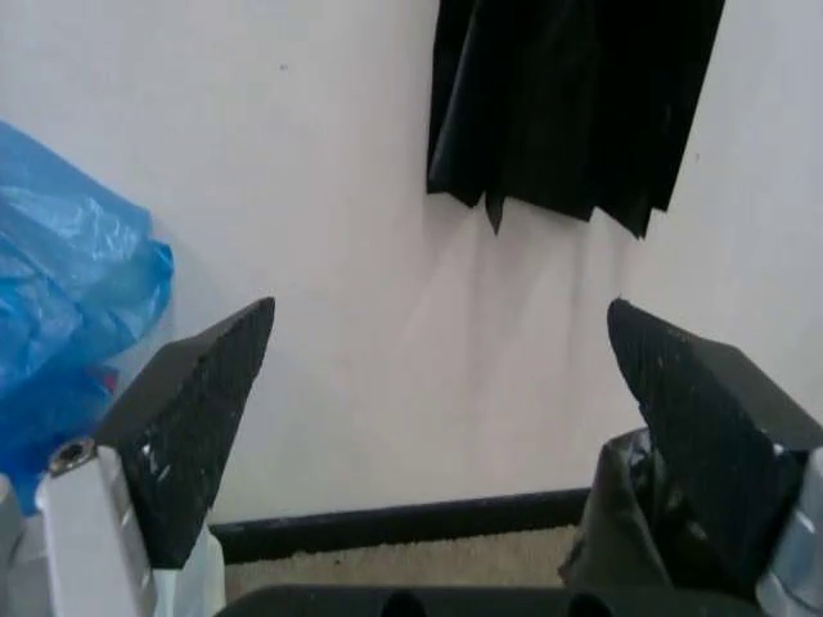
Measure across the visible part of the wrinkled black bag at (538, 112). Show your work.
Real size ≈ 27.3 cm
Edges: (430, 109), (691, 118)
Apparent size = √((691 − 430)² + (118 − 109)²) = 261 px
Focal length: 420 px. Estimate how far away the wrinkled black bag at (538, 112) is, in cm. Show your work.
Depth = focal length × real size / apparent size = 420 × 27.3 / 261 = 43.9 cm
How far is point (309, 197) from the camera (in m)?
0.46
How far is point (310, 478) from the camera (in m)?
0.57
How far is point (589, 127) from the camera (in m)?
0.46
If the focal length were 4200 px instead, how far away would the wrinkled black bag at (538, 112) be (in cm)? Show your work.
Depth = focal length × real size / apparent size = 4200 × 27.3 / 261 = 439.3 cm
